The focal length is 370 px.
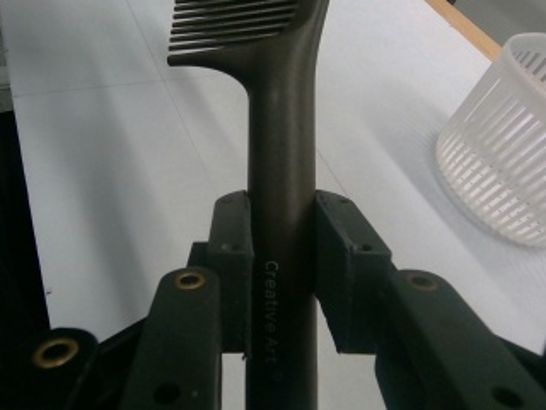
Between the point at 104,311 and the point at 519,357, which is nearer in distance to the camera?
the point at 519,357

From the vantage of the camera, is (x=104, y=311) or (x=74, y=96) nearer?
(x=104, y=311)

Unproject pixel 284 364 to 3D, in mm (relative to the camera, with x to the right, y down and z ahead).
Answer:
(2, 36, 85)

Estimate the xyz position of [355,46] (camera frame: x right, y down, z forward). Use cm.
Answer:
(8.7, -16.8, 40.0)

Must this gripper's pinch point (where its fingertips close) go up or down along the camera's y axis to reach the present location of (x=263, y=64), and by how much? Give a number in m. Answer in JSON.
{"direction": "up", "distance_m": 0.040}

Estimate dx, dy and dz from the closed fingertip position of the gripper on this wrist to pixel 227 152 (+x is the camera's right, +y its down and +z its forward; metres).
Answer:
(-0.034, -0.044, 0.155)

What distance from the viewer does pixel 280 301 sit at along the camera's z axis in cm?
8.8

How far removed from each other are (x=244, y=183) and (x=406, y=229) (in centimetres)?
12.0

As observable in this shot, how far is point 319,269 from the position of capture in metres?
0.089

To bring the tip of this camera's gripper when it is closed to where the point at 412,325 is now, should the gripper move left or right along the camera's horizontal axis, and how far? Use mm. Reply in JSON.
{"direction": "right", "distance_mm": 21}

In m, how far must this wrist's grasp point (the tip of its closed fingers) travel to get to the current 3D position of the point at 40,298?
0.148

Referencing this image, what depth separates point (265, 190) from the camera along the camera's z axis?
0.088m

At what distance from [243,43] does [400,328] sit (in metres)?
0.072

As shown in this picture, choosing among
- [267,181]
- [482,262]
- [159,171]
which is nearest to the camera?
[267,181]

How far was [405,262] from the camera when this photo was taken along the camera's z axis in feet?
0.836

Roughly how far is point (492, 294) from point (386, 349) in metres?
0.230

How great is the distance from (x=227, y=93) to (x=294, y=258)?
244mm

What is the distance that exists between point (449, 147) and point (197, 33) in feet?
0.871

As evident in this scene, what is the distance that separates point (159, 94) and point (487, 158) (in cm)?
24.4

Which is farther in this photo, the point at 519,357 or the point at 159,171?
the point at 159,171

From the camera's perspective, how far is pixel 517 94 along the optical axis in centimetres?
24.4

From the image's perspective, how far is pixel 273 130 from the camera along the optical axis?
0.291 ft

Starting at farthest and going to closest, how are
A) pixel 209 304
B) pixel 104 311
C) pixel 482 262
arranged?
1. pixel 482 262
2. pixel 104 311
3. pixel 209 304

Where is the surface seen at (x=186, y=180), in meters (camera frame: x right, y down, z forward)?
(-0.058, -0.017, 0.244)

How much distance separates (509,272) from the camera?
0.903 ft

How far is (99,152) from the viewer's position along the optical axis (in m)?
0.237

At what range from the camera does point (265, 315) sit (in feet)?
0.288
